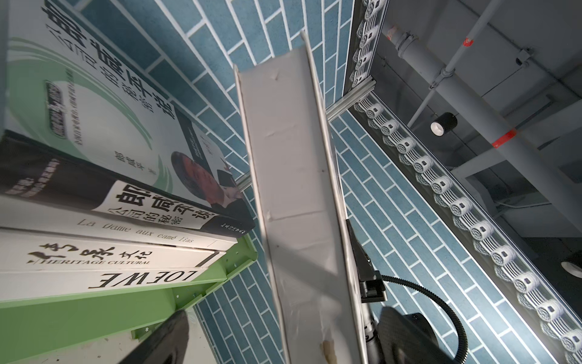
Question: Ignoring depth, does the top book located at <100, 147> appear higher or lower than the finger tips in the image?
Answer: higher

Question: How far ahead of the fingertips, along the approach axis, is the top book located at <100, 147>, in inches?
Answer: 3.1

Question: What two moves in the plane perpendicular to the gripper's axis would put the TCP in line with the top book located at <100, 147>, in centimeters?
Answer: 12.3 to the left and 5.5 up

